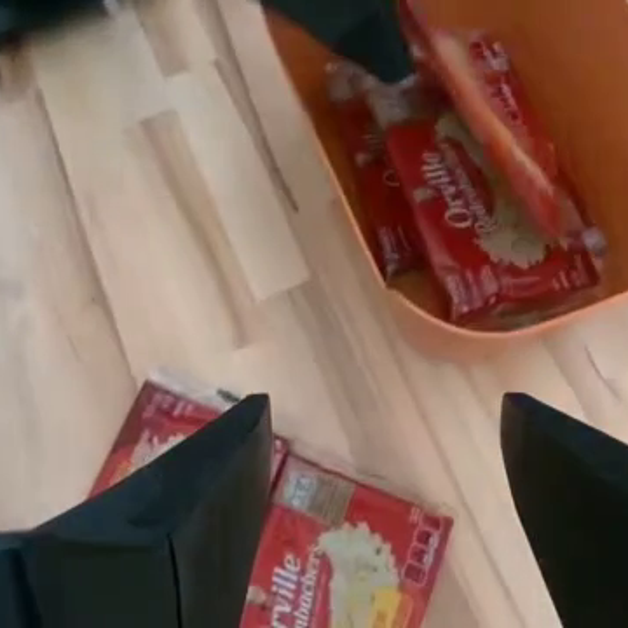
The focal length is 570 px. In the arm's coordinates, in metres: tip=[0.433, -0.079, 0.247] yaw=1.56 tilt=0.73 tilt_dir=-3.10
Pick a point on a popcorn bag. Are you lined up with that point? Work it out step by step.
Popcorn bag: pixel (353, 546)
Where the gripper would land if lowered vertically: (378, 496)
Offset right in the picture ≈ -0.015 m
Offset up in the picture ≈ -0.028 m
Picture right, in the arm's axes = (cos(yaw), sin(yaw)) = (cos(1.56), sin(1.56)) = (0.011, 1.000)
Picture up, in the arm's axes = (-sin(yaw), cos(yaw)) = (-1.000, 0.011)
Move = offset right × picture right + offset up × picture up = -0.015 × (0.011, 1.000) + (-0.028) × (-1.000, 0.011) = (0.028, -0.015) m
Goal = tip + move = (0.433, -0.079) + (0.028, -0.015) = (0.461, -0.094) m
Distance to move = √(0.028² + (-0.015)²) = 0.032 m
Lined up (within 0.02 m)? 0.032 ≥ 0.02, so no
